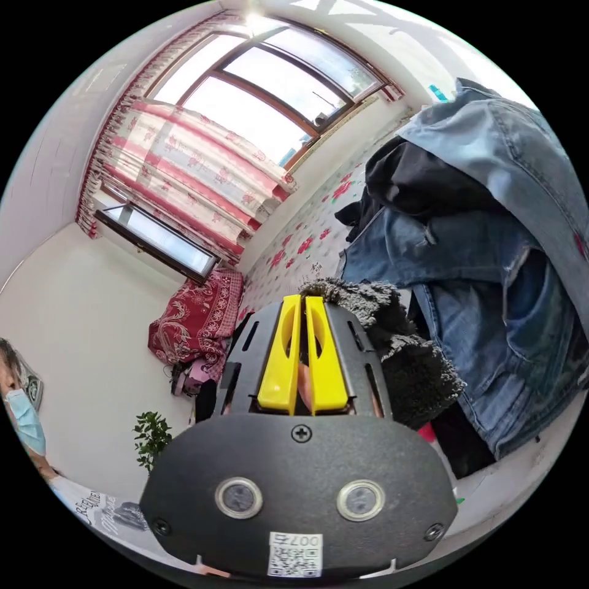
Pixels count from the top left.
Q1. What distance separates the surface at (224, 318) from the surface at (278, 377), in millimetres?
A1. 1451 millimetres

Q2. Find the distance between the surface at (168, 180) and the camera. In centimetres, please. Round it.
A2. 107 centimetres

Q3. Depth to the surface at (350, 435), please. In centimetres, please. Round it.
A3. 4 centimetres

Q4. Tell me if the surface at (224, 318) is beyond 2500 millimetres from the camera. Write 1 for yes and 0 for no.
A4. 0

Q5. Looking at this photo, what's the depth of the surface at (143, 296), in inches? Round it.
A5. 56 inches

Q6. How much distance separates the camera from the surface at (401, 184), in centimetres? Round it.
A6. 23 centimetres

